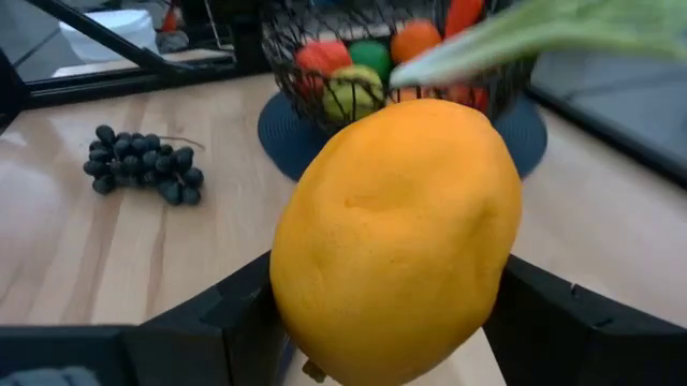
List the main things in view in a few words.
Yellow-orange fruit, dark grapes, wire basket, colorful produce, wooden table, white container, gripper

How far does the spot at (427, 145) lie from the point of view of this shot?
7.4 cm

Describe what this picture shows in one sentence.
A dark gripper holds a yellow-orange fruit-like object above a light wooden table, with a bunch of dark grapes and a wire basket of colorful produce behind it.

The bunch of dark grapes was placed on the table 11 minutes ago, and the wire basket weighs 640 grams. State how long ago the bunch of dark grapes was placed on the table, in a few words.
11 minutes ago

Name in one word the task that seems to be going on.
Grasping

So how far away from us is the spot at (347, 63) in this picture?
41.7 cm

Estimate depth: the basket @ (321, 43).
42.1 cm

